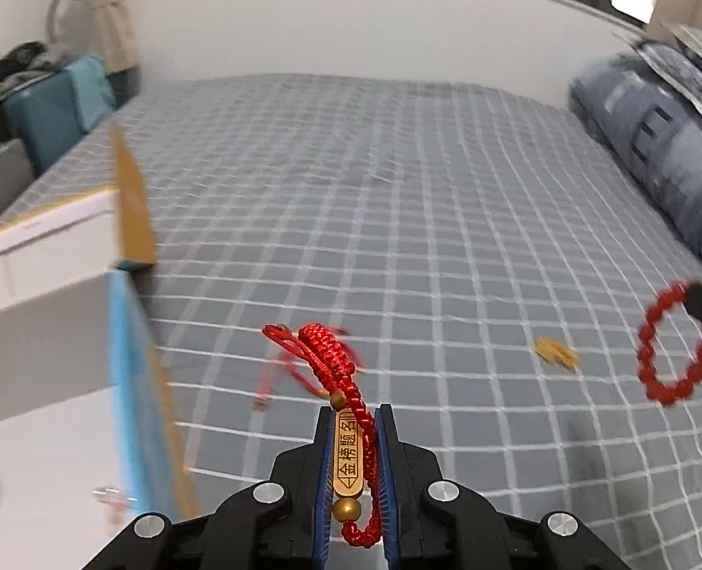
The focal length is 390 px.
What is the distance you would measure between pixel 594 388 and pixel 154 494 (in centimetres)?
37.8

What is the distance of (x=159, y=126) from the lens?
0.863 meters

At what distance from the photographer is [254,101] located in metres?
0.928

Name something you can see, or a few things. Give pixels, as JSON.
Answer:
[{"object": "open white box", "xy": [18, 394]}, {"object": "red cord bracelet", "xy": [351, 413]}]

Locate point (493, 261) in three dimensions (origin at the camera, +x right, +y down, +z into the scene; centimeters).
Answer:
(18.4, -3.4, 47.8)

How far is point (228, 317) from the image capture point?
373 millimetres

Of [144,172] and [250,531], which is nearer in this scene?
[250,531]

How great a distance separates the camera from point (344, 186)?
62.6cm

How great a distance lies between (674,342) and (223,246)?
59.9cm

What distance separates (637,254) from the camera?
1.745ft

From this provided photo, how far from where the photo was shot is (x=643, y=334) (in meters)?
0.192

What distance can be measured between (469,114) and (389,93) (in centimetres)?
23.0

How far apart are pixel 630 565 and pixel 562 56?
1.277 meters

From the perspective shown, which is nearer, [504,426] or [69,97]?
[504,426]

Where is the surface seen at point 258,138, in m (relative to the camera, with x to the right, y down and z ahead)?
(-0.201, -0.327, 0.796)

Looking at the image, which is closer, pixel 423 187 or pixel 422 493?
pixel 422 493

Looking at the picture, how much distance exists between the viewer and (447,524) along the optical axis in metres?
0.063

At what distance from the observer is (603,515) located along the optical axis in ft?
0.718
